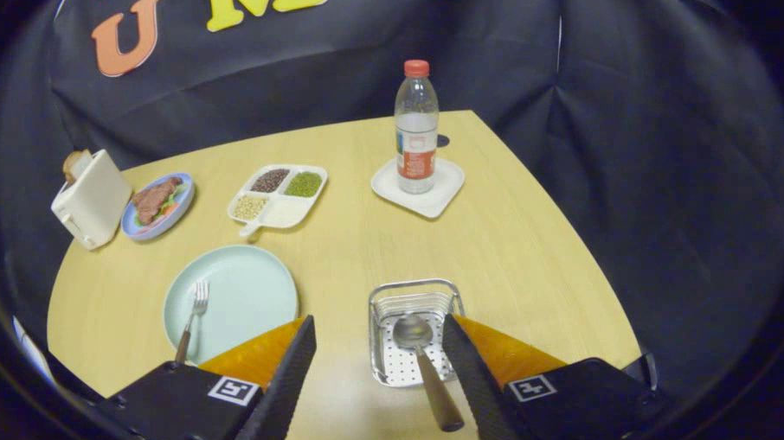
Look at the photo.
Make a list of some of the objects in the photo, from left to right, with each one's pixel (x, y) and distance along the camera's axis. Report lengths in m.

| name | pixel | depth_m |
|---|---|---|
| fork | [200, 289] | 0.301 |
| blue plate | [252, 293] | 0.305 |
| white divided tray | [281, 211] | 0.423 |
| metal spoon | [411, 332] | 0.249 |
| plastic water bottle | [416, 112] | 0.344 |
| metal basket | [433, 299] | 0.243 |
| white square plate | [449, 178] | 0.463 |

